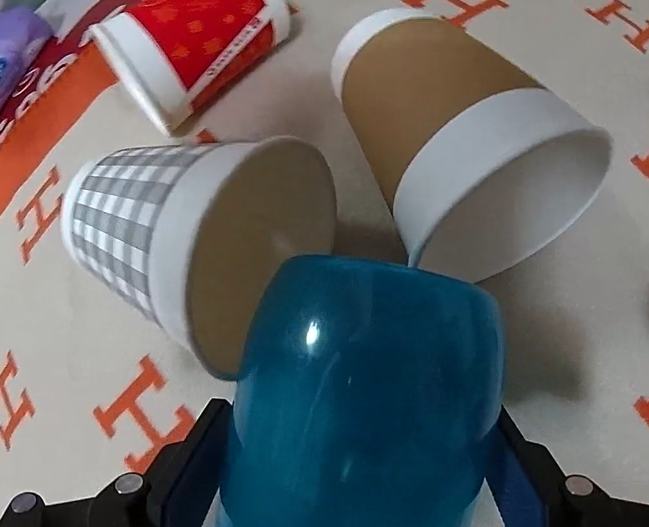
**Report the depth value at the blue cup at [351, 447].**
Roughly 2.9 in

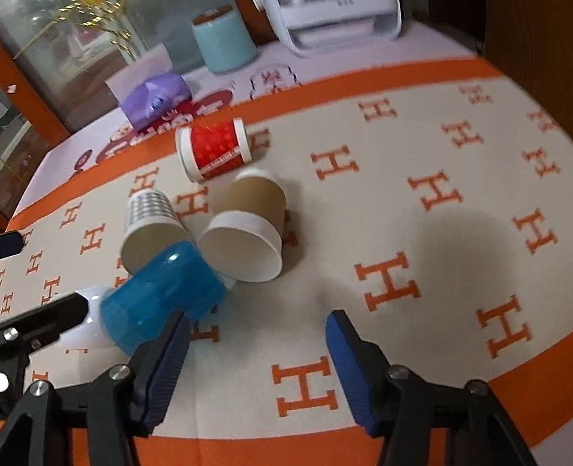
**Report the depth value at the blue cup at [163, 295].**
Roughly 8.2 in

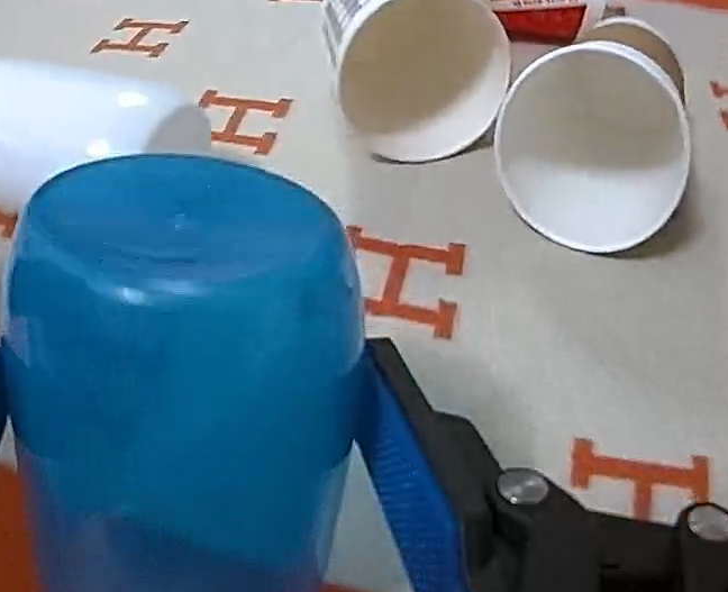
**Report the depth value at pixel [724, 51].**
Roughly 13.7 in

